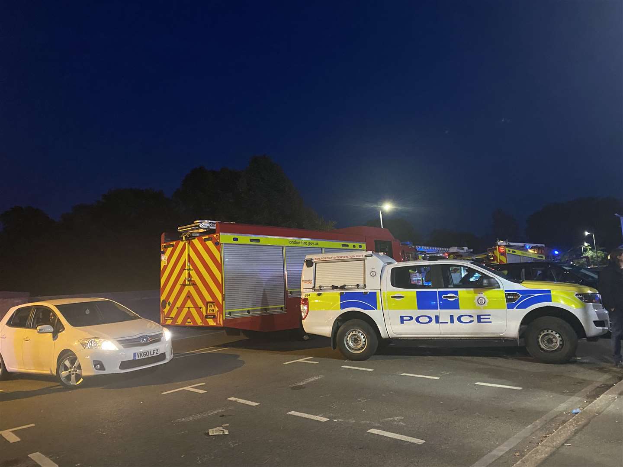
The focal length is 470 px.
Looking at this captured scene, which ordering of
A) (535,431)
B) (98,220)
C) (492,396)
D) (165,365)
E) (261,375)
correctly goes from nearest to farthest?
(535,431), (492,396), (261,375), (165,365), (98,220)

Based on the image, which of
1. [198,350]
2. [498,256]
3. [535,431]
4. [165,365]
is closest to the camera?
[535,431]

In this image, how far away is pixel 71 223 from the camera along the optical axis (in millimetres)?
27828

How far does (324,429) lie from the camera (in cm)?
512

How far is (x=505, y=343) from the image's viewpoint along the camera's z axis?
8242 mm

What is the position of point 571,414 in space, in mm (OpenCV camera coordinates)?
(2837, 1979, 5168)

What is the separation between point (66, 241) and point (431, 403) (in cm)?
2539

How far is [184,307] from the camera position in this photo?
11008mm

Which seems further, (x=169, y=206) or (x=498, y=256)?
(x=169, y=206)

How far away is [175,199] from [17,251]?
9.74 metres

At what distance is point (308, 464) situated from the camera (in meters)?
4.20

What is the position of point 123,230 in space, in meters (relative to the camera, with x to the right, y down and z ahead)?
(-11.17, -0.19, 28.09)

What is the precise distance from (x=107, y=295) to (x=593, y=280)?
16143mm

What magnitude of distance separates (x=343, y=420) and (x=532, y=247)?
21.5m

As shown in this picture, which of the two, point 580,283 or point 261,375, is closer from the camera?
point 261,375

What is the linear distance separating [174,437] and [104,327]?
3643mm

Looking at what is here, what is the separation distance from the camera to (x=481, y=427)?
4973 millimetres

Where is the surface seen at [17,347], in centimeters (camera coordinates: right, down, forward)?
(-524, 204, 847)

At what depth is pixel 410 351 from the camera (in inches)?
382

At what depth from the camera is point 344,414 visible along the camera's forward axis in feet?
18.5

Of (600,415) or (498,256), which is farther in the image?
(498,256)

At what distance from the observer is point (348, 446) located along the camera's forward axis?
4.57 m

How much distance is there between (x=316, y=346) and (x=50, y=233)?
69.2 ft
